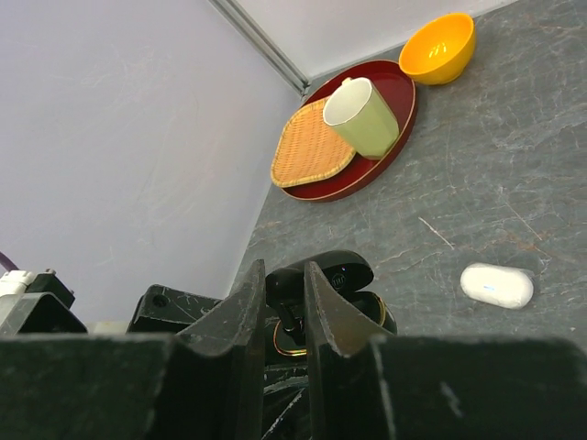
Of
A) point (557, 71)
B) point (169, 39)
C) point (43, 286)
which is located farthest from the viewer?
point (169, 39)

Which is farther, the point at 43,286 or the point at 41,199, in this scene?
the point at 41,199

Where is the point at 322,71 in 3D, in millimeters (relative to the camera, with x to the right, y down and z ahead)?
(73, -360, 858)

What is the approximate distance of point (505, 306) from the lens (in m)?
0.35

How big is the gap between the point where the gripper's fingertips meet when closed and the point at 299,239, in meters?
0.47

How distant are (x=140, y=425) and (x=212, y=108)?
0.77 meters

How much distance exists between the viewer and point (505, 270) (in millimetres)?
358

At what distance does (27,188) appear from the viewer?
1.735ft

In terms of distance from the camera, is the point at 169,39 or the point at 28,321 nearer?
the point at 28,321

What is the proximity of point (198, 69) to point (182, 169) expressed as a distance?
20.8cm

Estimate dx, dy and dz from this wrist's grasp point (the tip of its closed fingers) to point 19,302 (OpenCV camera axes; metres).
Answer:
(-0.118, 0.015, 0.007)

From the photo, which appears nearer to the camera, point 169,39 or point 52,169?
point 52,169

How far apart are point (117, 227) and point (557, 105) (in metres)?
0.66

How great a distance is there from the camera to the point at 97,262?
594 millimetres

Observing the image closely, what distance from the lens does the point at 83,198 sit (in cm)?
58.0

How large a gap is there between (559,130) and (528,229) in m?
0.13

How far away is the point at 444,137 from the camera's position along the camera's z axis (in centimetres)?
51.2

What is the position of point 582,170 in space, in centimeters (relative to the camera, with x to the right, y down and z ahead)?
(30.6, -5.2, 37.3)

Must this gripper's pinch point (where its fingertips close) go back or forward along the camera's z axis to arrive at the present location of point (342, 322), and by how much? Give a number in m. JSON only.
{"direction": "back", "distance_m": 0.064}

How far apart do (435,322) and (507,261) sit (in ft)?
0.33

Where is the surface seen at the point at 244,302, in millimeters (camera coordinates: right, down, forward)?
(-13, 23, 100)

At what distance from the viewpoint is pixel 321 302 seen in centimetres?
9.9

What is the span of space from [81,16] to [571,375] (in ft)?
2.44

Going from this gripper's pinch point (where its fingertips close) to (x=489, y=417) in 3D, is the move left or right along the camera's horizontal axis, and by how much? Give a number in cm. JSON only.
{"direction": "right", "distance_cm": 1.8}

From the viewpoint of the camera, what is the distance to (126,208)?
0.62 m

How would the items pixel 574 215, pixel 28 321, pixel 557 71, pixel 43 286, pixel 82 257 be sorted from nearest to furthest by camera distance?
1. pixel 28 321
2. pixel 43 286
3. pixel 574 215
4. pixel 557 71
5. pixel 82 257

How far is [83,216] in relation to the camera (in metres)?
0.58
